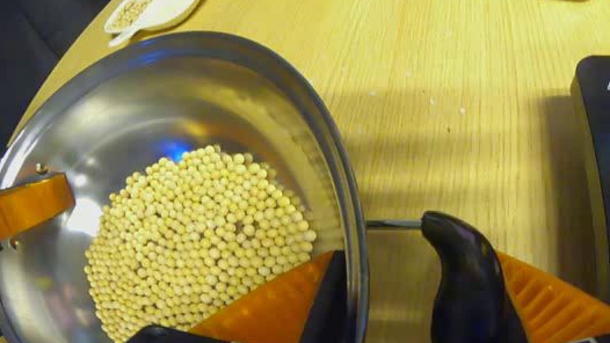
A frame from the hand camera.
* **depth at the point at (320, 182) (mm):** 177
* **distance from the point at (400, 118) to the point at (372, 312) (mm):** 129
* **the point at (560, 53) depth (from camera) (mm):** 196
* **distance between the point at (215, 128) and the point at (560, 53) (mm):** 234
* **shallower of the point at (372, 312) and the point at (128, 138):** point at (372, 312)
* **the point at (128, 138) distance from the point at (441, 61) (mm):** 226
